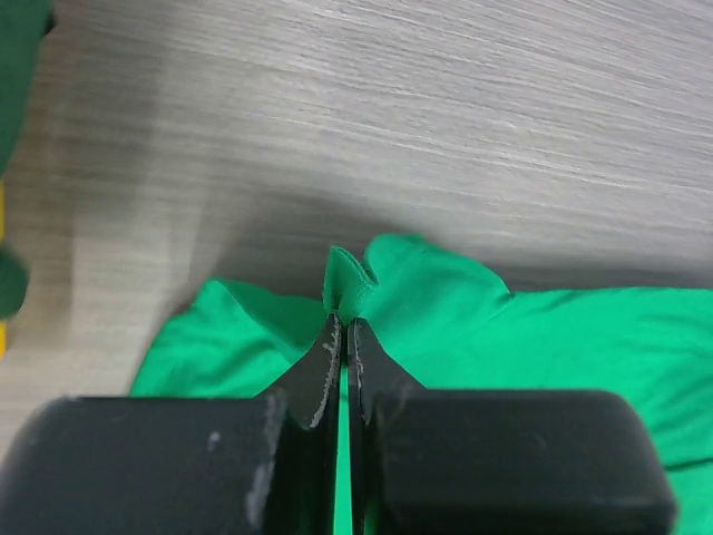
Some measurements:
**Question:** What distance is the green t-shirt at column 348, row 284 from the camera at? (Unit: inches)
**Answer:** About 5.7 inches from the camera.

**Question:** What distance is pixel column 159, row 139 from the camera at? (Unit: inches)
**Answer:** About 9.3 inches from the camera.

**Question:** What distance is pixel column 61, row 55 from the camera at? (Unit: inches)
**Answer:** About 8.5 inches from the camera.

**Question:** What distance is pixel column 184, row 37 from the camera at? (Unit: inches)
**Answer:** About 9.0 inches from the camera.

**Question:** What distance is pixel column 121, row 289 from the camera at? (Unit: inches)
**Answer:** About 9.7 inches from the camera.

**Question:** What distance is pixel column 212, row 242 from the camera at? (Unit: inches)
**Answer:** About 10.1 inches from the camera.

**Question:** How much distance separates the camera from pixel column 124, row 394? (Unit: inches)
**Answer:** Its depth is about 10.3 inches.

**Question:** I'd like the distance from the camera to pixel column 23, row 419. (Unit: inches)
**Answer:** About 9.7 inches.

